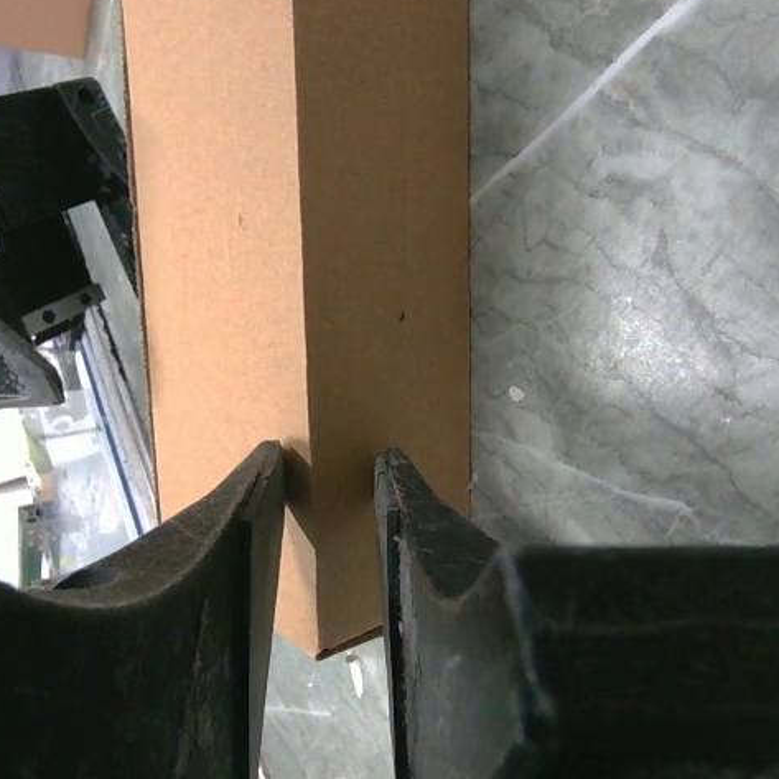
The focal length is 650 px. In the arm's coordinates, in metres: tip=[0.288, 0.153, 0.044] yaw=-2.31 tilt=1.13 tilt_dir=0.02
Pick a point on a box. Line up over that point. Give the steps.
Box: pixel (298, 119)
Where the gripper would land: (346, 452)
Error right in the picture ≈ 0.001 m
Error up in the picture ≈ 0.071 m
Picture right, in the arm's axes = (cos(yaw), sin(yaw)) = (cos(-2.31), sin(-2.31)) = (-0.674, -0.739)
Picture up, in the arm's axes = (-sin(yaw), cos(yaw)) = (0.739, -0.674)
Move = error right × picture right + error up × picture up = 0.001 × (-0.674, -0.739) + 0.071 × (0.739, -0.674) = (0.052, -0.049) m
Target = tip + move = (0.288, 0.153) + (0.052, -0.049) = (0.340, 0.104) m
Length of the move = √(0.052² + (-0.049)²) = 0.071 m
Lined up to begin with (within 0.02 m)? 0.071 ≥ 0.02, so no
